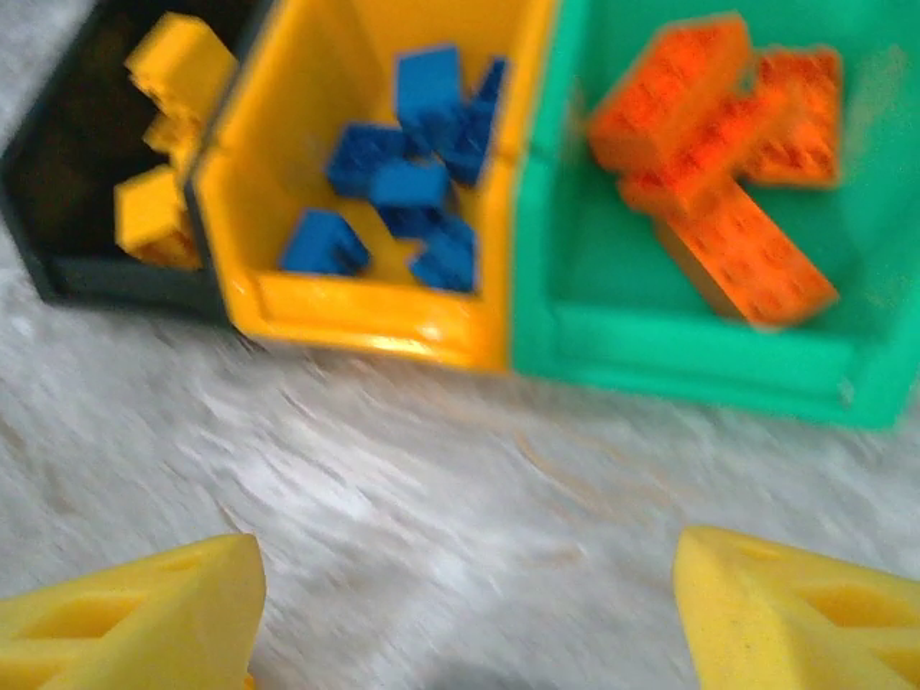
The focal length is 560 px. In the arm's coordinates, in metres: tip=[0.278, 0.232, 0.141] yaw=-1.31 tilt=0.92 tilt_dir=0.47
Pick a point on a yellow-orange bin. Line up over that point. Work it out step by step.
Yellow-orange bin: pixel (361, 318)
Spot straight below the gripper: (559, 586)
Error right in the image ≈ -0.063 m
Error up in the image ≈ 0.095 m
Image right, in the arm's axes = (cos(yaw), sin(yaw)) = (cos(-1.31), sin(-1.31)) = (0.258, -0.966)
Image up, in the arm's axes = (-sin(yaw), cos(yaw)) = (0.966, 0.258)
Move = error right × image right + error up × image up = -0.063 × (0.258, -0.966) + 0.095 × (0.966, 0.258) = (0.076, 0.085) m
Goal = tip + move = (0.278, 0.232) + (0.076, 0.085) = (0.354, 0.317) m
Length of the move = √(0.076² + 0.085²) = 0.114 m
Lined up to begin with (within 0.02 m)? 0.114 ≥ 0.02, so no
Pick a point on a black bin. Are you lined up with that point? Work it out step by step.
Black bin: pixel (58, 160)
Spot straight below the gripper: (559, 586)
Error right in the image ≈ -0.214 m
Error up in the image ≈ 0.192 m
Image right, in the arm's axes = (cos(yaw), sin(yaw)) = (cos(-1.31), sin(-1.31)) = (0.258, -0.966)
Image up, in the arm's axes = (-sin(yaw), cos(yaw)) = (0.966, 0.258)
Move = error right × image right + error up × image up = -0.214 × (0.258, -0.966) + 0.192 × (0.966, 0.258) = (0.130, 0.256) m
Goal = tip + move = (0.278, 0.232) + (0.130, 0.256) = (0.408, 0.488) m
Length of the move = √(0.130² + 0.256²) = 0.287 m
Lined up (within 0.02 m)? 0.287 ≥ 0.02, so no
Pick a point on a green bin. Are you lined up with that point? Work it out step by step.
Green bin: pixel (676, 361)
Spot straight below the gripper: (559, 586)
Error right in the image ≈ 0.049 m
Error up in the image ≈ 0.064 m
Image right, in the arm's axes = (cos(yaw), sin(yaw)) = (cos(-1.31), sin(-1.31)) = (0.258, -0.966)
Image up, in the arm's axes = (-sin(yaw), cos(yaw)) = (0.966, 0.258)
Move = error right × image right + error up × image up = 0.049 × (0.258, -0.966) + 0.064 × (0.966, 0.258) = (0.074, -0.031) m
Goal = tip + move = (0.278, 0.232) + (0.074, -0.031) = (0.352, 0.201) m
Length of the move = √(0.074² + (-0.031)²) = 0.080 m
Lined up (within 0.02 m)? 0.080 ≥ 0.02, so no
